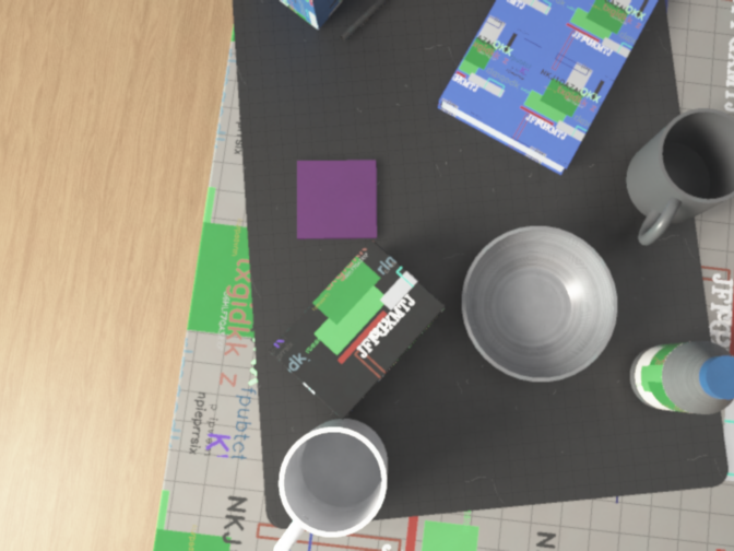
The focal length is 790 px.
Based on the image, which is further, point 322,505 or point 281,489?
point 322,505

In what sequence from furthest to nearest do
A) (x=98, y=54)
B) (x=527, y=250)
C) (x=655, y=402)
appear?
(x=98, y=54) > (x=527, y=250) > (x=655, y=402)

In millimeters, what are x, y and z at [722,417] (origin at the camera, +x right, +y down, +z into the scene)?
(306, 122, 667)

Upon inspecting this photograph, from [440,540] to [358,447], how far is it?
10.3cm

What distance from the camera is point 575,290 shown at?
676 millimetres

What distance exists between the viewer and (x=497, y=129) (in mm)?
681

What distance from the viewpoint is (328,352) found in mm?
621

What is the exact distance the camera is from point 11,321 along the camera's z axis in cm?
164.1

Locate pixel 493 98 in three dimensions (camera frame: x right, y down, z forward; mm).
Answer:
(110, -153, 685)

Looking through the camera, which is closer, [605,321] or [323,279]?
[605,321]

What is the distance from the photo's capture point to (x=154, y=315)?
1.63 metres

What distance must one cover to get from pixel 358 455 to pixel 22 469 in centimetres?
117.2

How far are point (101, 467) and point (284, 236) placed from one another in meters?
1.09

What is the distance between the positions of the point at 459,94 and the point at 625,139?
6.12 inches

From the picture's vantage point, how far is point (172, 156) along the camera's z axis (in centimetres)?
167.3

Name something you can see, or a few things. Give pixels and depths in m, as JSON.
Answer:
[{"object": "mug", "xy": [332, 480], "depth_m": 0.667}, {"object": "bowl", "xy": [540, 304], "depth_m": 0.679}, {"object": "box", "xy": [357, 329], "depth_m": 0.622}, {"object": "bottle", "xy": [688, 377], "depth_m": 0.561}]

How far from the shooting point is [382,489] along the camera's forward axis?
0.56 metres

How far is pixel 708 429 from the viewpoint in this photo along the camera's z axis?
0.67 meters
